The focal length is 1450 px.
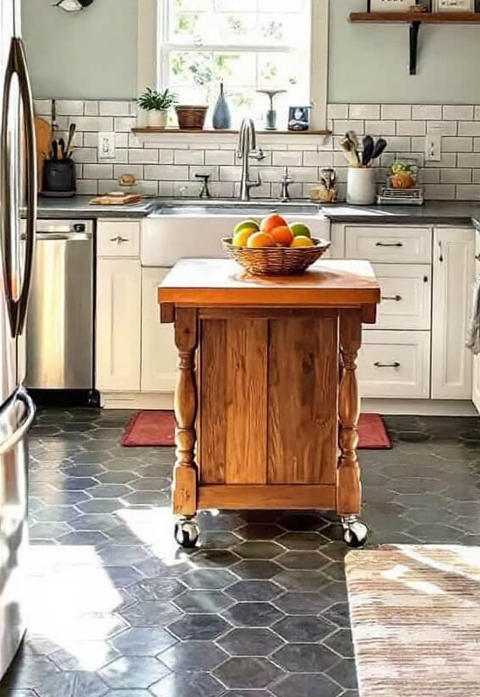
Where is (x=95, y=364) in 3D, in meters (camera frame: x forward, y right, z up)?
(7.10, -0.70, -0.08)

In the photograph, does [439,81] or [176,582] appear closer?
[176,582]

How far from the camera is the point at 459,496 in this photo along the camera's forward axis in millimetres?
5616

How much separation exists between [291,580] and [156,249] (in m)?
2.67

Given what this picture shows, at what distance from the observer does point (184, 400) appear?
5.03 metres

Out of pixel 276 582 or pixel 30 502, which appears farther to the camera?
pixel 30 502

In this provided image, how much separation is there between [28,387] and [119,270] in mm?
728

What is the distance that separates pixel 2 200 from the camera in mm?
3783

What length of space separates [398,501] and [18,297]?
213 centimetres

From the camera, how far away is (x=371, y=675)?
3.86 metres

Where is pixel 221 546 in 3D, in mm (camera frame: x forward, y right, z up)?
(5025, -62, -680)

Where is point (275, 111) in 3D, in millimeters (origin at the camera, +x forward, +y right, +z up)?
(7663, 185, 1256)

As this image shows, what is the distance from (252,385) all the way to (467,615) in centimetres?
121

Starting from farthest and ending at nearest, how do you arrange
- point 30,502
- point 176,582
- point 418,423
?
point 418,423 → point 30,502 → point 176,582

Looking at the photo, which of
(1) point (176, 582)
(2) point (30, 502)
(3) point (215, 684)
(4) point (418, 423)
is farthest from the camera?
(4) point (418, 423)

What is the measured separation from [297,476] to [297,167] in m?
2.86

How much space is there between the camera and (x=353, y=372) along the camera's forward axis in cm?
505

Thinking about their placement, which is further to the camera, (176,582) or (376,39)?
(376,39)

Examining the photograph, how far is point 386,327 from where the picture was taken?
6948 mm

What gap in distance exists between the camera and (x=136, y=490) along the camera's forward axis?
571 centimetres

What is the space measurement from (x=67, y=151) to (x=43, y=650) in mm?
4074

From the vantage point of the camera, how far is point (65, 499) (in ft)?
18.3

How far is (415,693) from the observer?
12.3 ft
